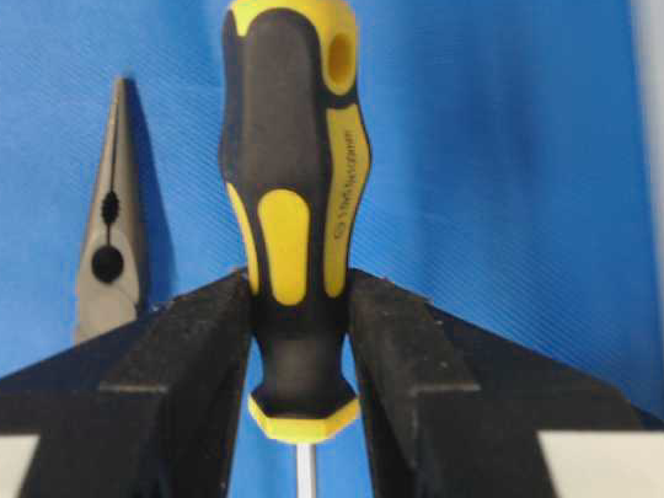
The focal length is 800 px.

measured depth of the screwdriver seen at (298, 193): 5 in.
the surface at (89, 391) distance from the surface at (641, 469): 2 in.
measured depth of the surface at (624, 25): 8 in.
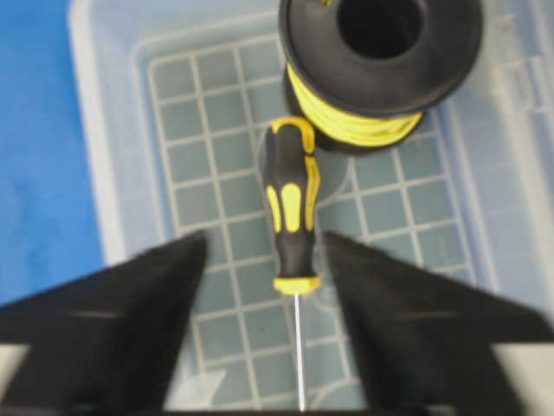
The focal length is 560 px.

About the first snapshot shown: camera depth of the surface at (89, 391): 4 in.
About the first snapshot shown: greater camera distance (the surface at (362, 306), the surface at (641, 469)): The surface at (362, 306).
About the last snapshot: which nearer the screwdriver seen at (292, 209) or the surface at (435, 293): The surface at (435, 293).
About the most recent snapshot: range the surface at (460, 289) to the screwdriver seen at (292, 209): 7 in.
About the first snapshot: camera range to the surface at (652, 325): 8 in.
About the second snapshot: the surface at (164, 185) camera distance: 13 in.
